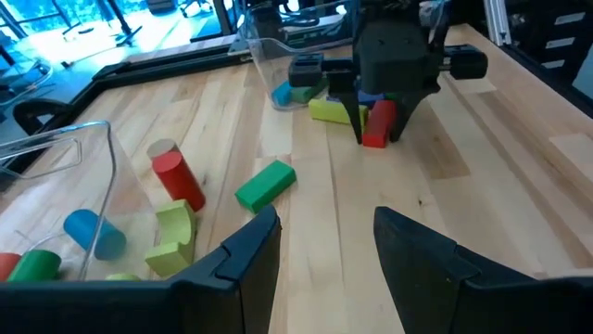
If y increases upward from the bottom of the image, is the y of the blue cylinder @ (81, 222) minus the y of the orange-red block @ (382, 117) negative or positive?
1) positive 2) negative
2
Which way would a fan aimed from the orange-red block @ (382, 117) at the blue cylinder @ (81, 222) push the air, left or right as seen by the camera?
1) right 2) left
2
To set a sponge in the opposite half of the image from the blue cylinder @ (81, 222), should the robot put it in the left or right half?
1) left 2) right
2
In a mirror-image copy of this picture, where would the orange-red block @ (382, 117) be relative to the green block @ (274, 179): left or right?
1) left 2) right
1
